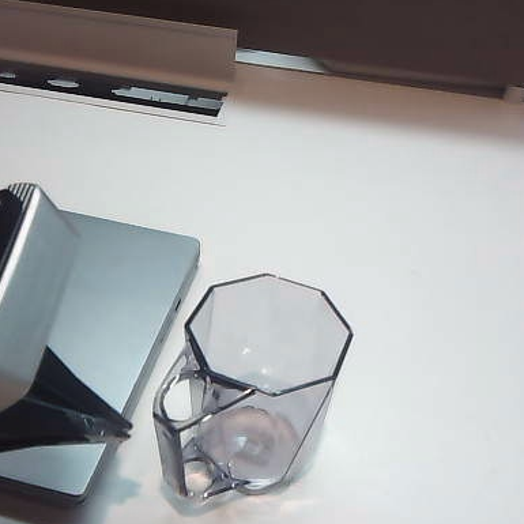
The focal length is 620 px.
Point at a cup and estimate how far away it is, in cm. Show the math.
Position in the image: (267, 338)
Opposite edges: (210, 498), (283, 279)
Size in pixels = √((283 - 210)² + (498 - 279)²) = 231 px
Physical size ≈ 12.9 cm
Depth = focal length · physical size / size in pixels = 620 · 12.9 / 231 = 34.6 cm
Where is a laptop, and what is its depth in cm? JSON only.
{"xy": [131, 274], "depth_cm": 44.1}
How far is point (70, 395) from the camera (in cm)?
26.7
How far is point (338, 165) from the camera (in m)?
0.598
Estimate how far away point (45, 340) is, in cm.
18.4
